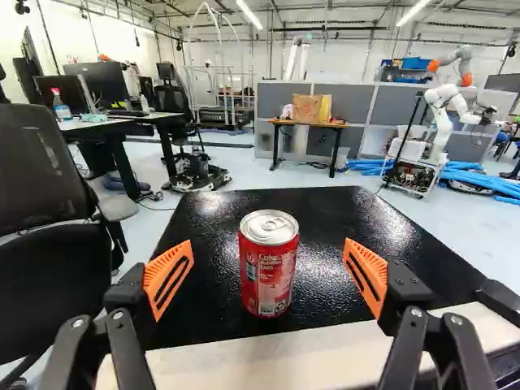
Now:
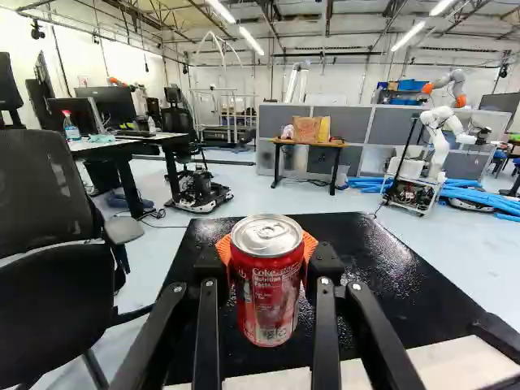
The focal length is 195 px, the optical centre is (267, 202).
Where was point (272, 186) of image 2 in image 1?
[271, 168]
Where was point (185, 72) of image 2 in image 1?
[179, 49]
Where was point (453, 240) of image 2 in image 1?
[451, 222]
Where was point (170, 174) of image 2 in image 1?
[166, 156]
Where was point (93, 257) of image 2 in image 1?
[89, 237]
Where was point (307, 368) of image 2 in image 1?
[302, 331]
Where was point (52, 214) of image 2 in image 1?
[43, 192]
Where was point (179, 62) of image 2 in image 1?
[173, 38]
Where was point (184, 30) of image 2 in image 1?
[177, 3]
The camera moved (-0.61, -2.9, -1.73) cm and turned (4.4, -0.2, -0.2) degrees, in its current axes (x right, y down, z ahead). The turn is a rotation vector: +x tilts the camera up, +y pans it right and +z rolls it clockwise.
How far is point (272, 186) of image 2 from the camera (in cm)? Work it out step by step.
In image 1: (271, 168)
Lens distortion: small
With the camera's turn undone = (271, 168) rotated by (-4.4, 0.2, 0.2) degrees = (272, 183)
Parallax in y = 183 - 186 = -3 px, too small to triangulate
Estimated depth ≈ 307.3 cm
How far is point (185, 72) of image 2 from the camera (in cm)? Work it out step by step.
In image 1: (179, 49)
Lens distortion: small
With the camera's turn undone = (179, 49) rotated by (-4.4, 0.2, 0.2) degrees = (185, 72)
Parallax in x = 185 - 185 = 0 px, too small to triangulate
Estimated depth ≈ 676.1 cm
